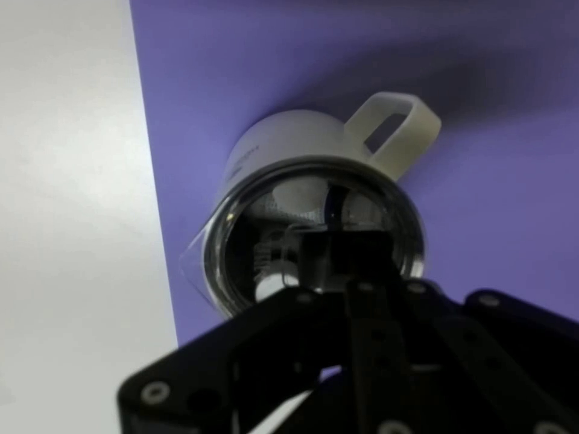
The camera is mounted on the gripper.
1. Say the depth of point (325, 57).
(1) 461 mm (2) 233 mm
(2)
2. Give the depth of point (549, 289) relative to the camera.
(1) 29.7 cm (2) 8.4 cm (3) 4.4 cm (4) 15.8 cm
(1)
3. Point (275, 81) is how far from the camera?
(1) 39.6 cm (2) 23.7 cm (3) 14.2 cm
(2)
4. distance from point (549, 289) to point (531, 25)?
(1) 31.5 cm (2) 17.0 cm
(2)
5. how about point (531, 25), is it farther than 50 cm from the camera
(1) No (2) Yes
(1)
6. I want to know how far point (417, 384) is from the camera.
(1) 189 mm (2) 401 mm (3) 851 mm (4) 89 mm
(4)
